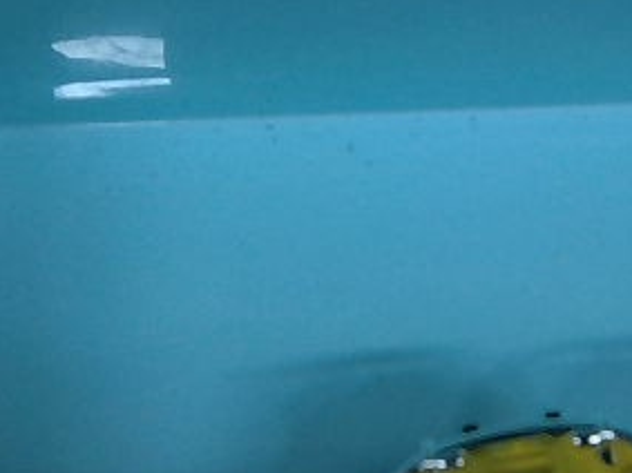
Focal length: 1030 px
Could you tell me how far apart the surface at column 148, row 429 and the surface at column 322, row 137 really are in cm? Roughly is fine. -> 6
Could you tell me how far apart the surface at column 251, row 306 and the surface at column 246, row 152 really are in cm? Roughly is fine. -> 3
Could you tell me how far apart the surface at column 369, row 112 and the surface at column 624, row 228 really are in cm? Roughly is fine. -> 5
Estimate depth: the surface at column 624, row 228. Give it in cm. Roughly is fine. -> 18
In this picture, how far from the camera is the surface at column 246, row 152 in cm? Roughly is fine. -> 19
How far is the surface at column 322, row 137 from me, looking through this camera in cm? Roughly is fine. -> 19
